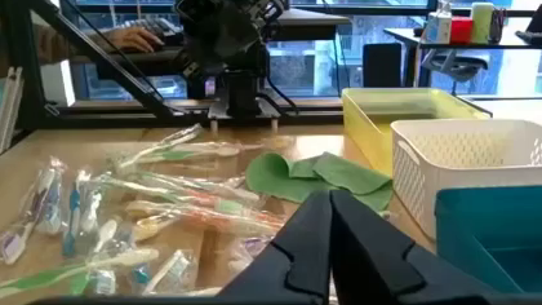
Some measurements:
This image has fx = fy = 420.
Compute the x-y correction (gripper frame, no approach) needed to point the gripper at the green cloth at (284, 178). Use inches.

1.0 in left / 7.5 in down.

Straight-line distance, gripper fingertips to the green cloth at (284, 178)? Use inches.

17.1 in.

